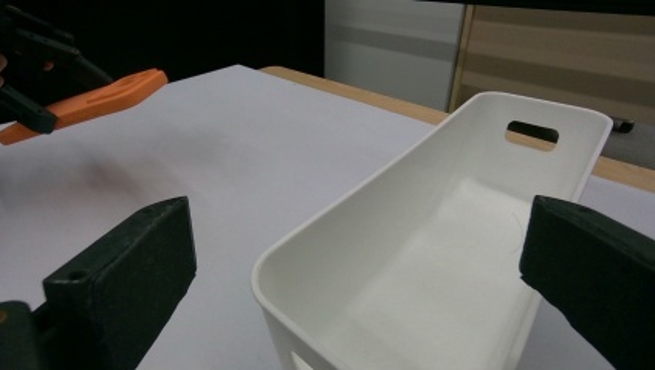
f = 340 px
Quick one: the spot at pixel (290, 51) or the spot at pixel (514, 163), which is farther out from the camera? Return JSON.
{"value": "spot at pixel (290, 51)"}

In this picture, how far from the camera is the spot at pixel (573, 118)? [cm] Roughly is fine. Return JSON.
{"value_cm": 26}

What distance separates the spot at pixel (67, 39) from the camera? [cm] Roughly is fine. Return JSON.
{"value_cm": 34}

